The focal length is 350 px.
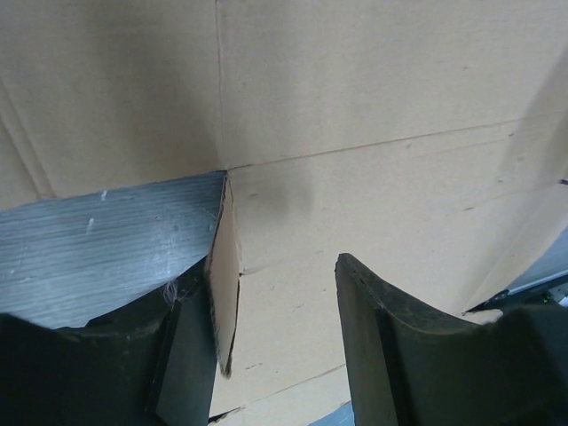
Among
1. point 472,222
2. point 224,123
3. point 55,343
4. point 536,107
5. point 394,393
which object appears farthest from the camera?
point 472,222

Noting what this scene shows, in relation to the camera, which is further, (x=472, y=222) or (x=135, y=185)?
(x=472, y=222)

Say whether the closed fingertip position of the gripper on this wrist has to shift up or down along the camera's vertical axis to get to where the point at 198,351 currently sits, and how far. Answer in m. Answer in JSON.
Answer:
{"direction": "down", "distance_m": 0.022}

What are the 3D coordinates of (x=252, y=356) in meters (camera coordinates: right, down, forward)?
(-0.023, 0.102, 0.249)

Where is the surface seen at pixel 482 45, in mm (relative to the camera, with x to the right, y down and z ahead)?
(88, -75, 153)

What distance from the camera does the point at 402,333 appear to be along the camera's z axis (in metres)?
0.07

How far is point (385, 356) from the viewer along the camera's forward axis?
76 mm

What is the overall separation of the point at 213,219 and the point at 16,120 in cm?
7.7

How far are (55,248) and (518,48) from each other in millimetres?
221

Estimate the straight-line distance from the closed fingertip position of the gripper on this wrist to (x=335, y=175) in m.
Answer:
0.05

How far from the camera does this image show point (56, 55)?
95 mm

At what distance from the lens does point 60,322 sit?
157 millimetres

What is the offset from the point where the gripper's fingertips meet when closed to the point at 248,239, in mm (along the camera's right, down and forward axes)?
(-15, -5, 20)

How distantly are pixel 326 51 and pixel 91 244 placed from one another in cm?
11.7

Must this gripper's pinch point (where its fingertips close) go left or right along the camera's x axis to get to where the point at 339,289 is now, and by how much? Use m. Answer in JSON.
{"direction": "right", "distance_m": 0.024}

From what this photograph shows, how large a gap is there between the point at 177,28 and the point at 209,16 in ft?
0.03

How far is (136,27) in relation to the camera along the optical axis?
9.8 cm

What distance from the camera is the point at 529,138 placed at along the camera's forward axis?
0.22 m

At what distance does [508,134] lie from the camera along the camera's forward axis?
0.20 m

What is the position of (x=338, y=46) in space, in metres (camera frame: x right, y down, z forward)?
(0.020, -0.061, 0.126)

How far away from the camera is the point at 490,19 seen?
0.476 feet

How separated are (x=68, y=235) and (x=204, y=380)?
76 mm

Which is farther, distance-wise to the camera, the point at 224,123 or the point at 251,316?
the point at 251,316

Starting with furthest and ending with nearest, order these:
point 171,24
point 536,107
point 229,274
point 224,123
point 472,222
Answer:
point 472,222 → point 536,107 → point 229,274 → point 224,123 → point 171,24

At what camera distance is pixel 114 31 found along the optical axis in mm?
96

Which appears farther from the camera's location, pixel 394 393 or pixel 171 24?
pixel 171 24

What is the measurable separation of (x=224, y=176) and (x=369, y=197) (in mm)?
85
